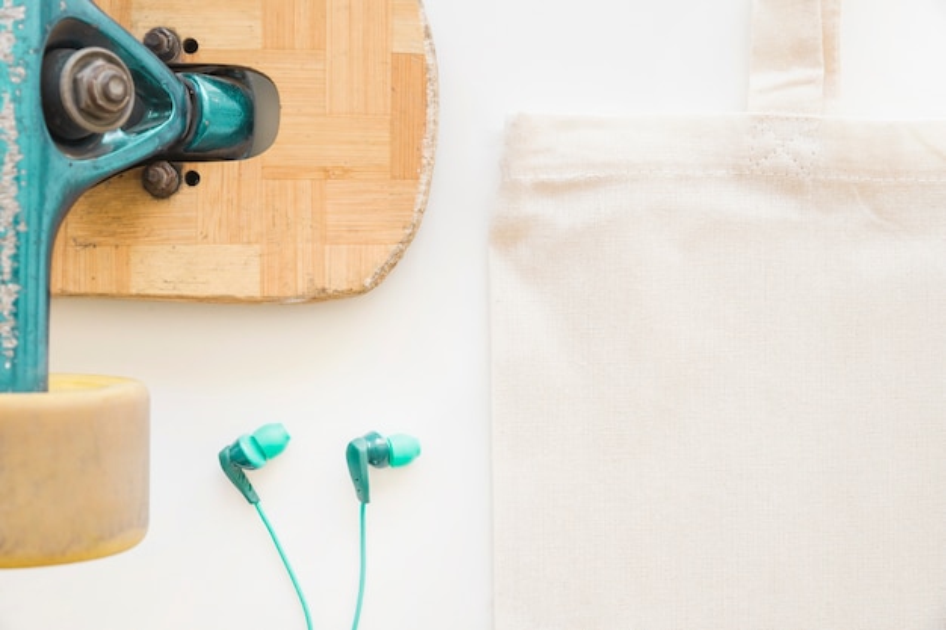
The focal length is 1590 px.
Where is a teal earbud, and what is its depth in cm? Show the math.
Location: (253, 455)
Edge pixels: (231, 481), (278, 423)
Size in pixels = sqrt((278 - 231)^2 + (481 - 423)^2) = 75 px
True size: about 2.3 cm
Depth = focal length * true size / size in pixels = 1590 * 2.3 / 75 = 48.8 cm
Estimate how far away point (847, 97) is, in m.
0.51
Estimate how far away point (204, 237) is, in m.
0.49
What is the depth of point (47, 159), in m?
0.42
